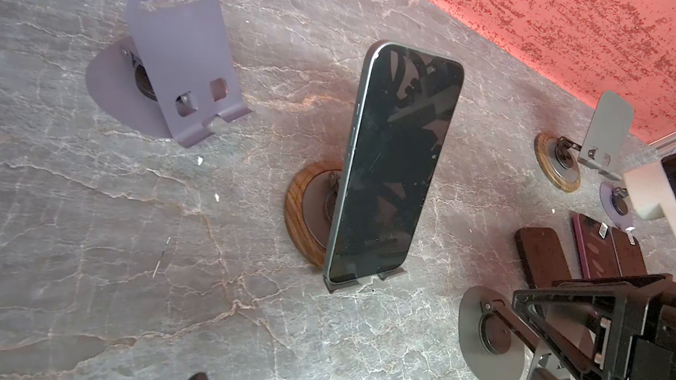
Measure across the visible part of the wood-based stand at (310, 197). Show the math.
Real span ≈ 7.4 cm
Edges: (300, 251), (317, 162)
Span in pixels = sqrt((317 - 300)^2 + (251 - 162)^2) = 91 px
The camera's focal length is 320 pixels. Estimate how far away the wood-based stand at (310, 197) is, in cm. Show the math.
Distance = focal length * real span / span in pixels = 320 * 7.4 / 91 = 26.0 cm
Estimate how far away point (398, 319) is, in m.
0.263
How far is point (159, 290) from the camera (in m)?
0.193
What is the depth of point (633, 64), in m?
0.596
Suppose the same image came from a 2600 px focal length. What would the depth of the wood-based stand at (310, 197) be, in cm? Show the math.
Distance = focal length * real span / span in pixels = 2600 * 7.4 / 91 = 211.4 cm
